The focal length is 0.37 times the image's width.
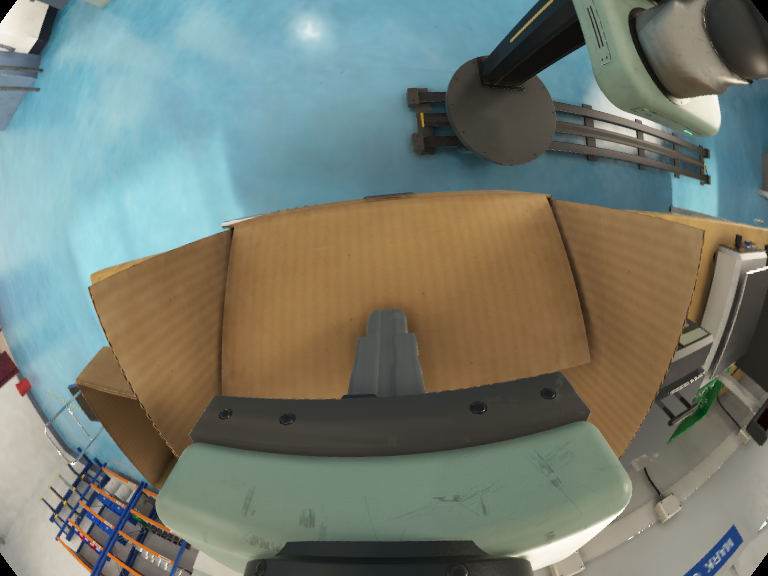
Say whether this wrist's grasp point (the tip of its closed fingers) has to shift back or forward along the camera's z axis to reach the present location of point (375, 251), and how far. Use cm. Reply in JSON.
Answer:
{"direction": "forward", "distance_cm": 2.2}

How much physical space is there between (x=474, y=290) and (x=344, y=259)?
8.7 centimetres

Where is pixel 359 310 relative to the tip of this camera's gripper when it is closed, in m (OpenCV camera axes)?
(-0.017, -0.007, 0.010)

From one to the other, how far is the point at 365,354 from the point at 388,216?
0.109m

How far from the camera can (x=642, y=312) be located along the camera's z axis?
114 mm

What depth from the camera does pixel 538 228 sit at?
183mm

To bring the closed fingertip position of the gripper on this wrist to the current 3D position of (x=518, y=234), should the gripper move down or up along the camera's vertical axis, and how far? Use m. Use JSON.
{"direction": "up", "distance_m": 0.059}

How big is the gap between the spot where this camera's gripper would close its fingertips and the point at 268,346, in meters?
0.079

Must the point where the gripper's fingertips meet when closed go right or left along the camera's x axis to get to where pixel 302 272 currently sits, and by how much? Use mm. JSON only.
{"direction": "left", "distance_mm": 57}

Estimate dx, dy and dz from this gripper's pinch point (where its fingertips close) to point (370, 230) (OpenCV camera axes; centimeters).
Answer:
(-1.2, -6.1, 2.7)

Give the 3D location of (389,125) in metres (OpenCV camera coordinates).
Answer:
(0.022, -0.650, 0.996)

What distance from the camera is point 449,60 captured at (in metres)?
0.882

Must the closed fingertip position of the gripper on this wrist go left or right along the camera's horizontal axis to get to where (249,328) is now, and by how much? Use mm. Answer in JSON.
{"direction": "left", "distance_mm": 93}

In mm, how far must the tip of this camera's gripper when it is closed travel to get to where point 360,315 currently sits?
20

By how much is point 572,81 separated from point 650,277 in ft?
4.750

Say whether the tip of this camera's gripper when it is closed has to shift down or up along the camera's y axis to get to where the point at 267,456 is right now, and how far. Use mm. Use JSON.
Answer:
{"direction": "down", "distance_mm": 19}

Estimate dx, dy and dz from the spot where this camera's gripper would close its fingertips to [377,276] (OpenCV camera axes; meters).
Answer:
(-0.006, -0.029, 0.016)

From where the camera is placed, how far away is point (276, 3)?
0.750m

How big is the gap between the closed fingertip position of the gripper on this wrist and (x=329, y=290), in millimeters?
45

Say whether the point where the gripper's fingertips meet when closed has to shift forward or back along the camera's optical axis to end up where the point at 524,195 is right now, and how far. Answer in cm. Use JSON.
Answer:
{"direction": "forward", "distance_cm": 3.0}
